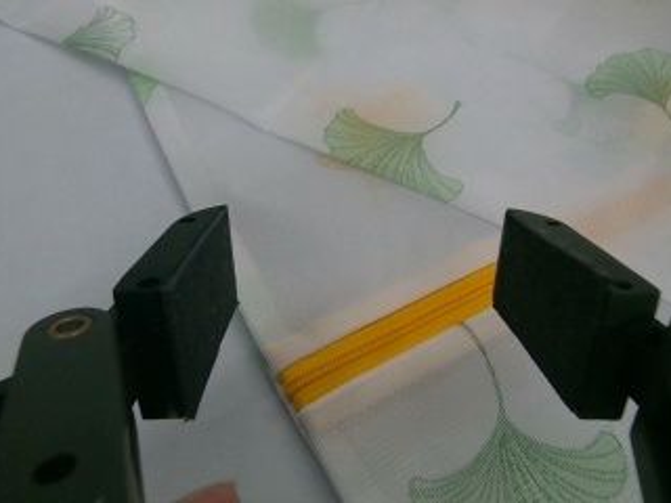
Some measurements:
greater camera distance (point (372, 441), point (361, 200))	Point (361, 200).
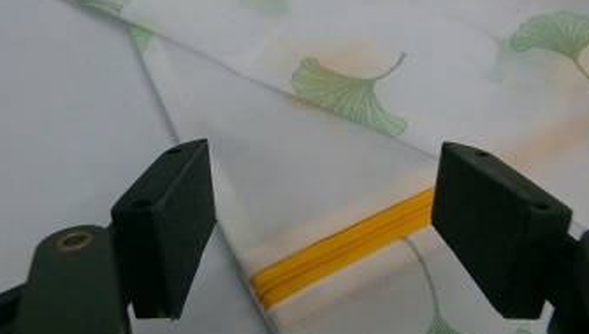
greater camera distance (point (64, 273), point (127, 143))	Point (127, 143).
